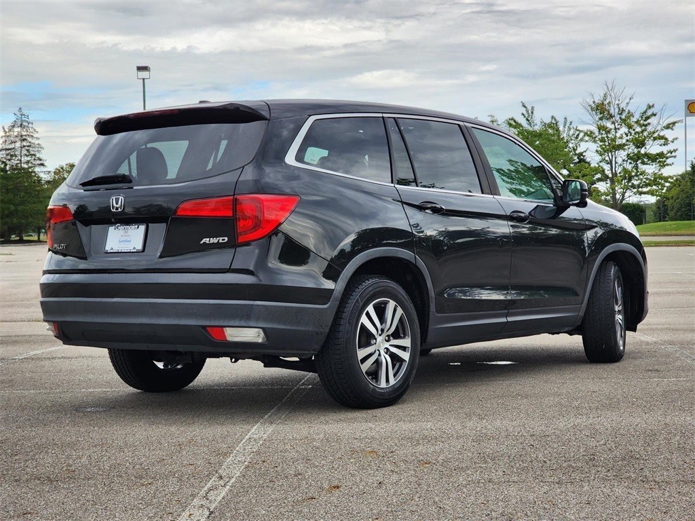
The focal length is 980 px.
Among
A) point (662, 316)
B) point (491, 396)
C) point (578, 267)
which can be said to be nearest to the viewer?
point (491, 396)

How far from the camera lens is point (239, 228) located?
5289 millimetres

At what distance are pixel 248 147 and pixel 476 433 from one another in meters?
2.01

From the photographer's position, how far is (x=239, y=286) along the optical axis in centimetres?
526

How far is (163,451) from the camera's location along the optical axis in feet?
16.0

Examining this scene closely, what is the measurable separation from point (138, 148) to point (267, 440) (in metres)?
2.01

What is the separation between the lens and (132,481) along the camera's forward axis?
14.1 feet

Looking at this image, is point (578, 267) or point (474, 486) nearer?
point (474, 486)

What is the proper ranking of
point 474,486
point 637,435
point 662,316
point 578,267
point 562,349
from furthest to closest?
1. point 662,316
2. point 562,349
3. point 578,267
4. point 637,435
5. point 474,486

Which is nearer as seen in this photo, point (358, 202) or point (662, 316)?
point (358, 202)

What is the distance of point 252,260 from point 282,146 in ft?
2.39

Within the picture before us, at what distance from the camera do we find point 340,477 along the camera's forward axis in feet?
14.1

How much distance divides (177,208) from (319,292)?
0.92 m

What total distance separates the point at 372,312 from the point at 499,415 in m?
0.95

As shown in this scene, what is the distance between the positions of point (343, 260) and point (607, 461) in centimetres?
185

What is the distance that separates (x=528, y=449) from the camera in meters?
4.75

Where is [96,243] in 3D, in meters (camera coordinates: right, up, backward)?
(-1.48, 0.10, -5.77)

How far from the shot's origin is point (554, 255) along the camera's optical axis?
736 cm

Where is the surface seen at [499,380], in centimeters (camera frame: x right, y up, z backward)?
(111, -87, -709)

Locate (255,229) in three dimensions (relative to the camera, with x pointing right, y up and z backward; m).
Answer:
(-0.50, 0.17, -5.27)

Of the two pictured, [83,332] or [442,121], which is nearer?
[83,332]

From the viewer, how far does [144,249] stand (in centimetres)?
556

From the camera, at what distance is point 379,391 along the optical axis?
5.82 meters
